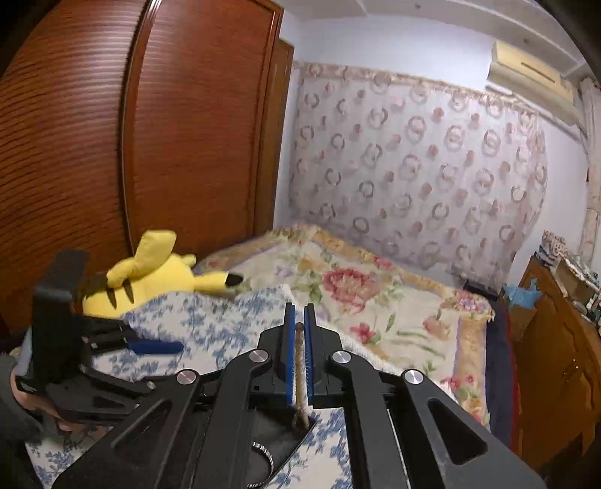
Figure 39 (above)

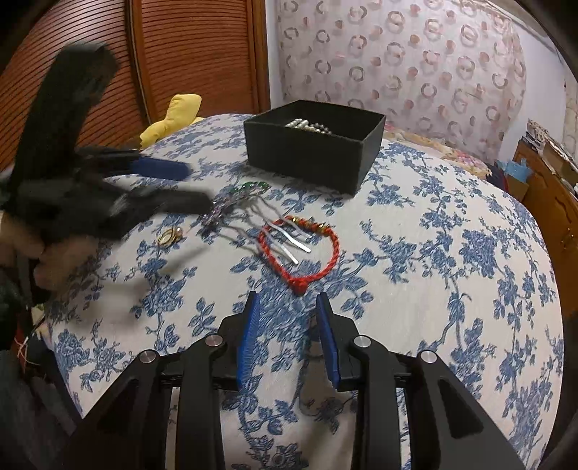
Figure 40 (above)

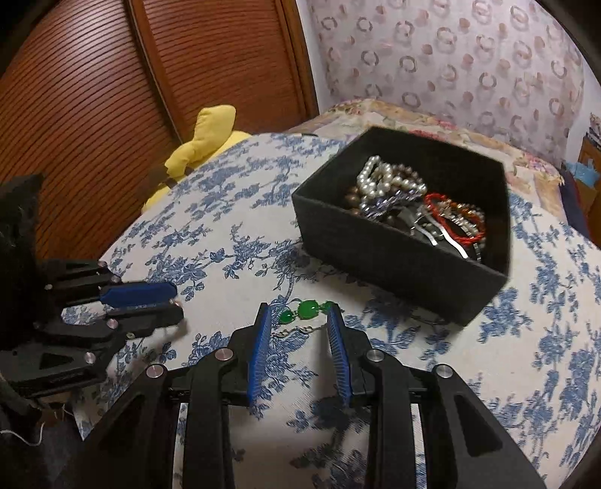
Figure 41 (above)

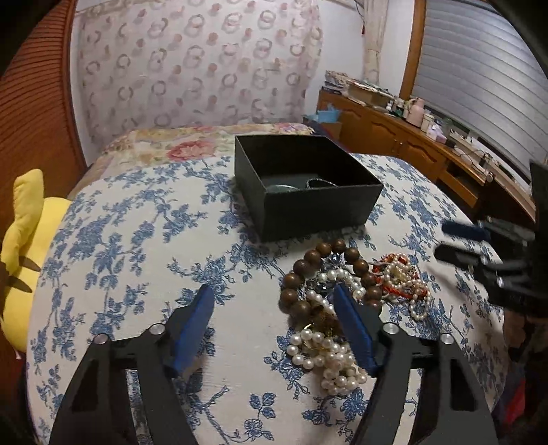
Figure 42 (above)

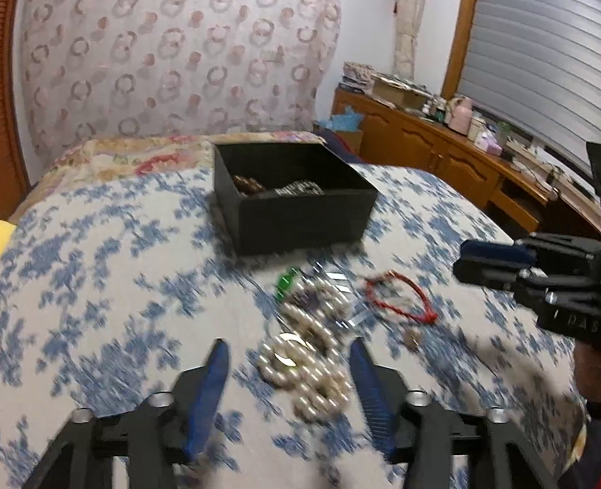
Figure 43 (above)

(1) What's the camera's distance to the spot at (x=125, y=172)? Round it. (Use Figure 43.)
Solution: 3 feet.
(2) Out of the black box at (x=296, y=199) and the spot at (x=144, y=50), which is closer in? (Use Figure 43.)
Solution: The black box at (x=296, y=199).
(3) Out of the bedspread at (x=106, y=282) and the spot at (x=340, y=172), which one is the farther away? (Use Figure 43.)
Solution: The spot at (x=340, y=172).
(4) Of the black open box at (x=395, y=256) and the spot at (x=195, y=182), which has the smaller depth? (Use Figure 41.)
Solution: The black open box at (x=395, y=256).
